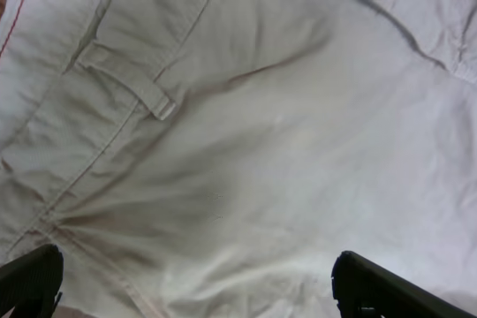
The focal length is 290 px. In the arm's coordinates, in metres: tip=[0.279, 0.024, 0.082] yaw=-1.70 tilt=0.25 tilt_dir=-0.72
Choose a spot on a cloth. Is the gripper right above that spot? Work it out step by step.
Cloth: at (213, 140)
Where the gripper would land: (177, 177)
Offset right in the picture ≈ 0.023 m
Offset up in the picture ≈ 0.024 m
Picture right, in the arm's axes = (cos(yaw), sin(yaw)) = (cos(-1.70), sin(-1.70)) = (-0.129, -0.992)
Picture up, in the arm's axes = (-sin(yaw), cos(yaw)) = (0.992, -0.129)
Move = offset right × picture right + offset up × picture up = 0.023 × (-0.129, -0.992) + 0.024 × (0.992, -0.129) = (0.021, -0.026) m
Target = tip + move = (0.279, 0.024) + (0.021, -0.026) = (0.300, -0.002) m
Length of the move = √(0.021² + (-0.026)²) = 0.033 m
Lined up (within 0.02 m)? 0.033 ≥ 0.02, so no
